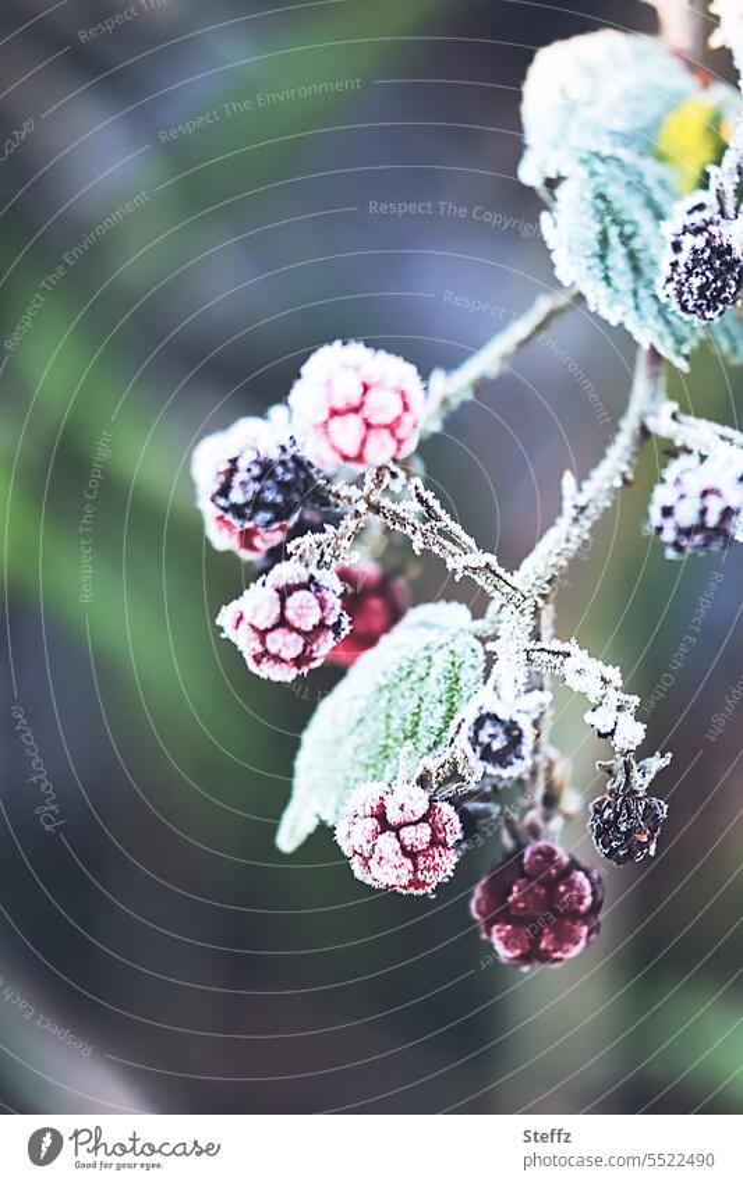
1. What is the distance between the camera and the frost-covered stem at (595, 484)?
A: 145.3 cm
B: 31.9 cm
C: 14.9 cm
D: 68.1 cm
C
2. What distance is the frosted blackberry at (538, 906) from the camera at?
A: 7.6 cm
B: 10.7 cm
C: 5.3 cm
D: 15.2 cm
D
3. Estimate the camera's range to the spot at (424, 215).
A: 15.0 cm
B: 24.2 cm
A
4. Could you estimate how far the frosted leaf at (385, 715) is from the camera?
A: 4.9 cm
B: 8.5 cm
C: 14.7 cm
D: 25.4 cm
C
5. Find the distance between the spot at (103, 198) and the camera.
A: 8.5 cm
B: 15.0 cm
B
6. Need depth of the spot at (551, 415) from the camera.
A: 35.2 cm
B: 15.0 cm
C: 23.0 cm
B
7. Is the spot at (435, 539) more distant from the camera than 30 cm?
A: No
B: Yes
A
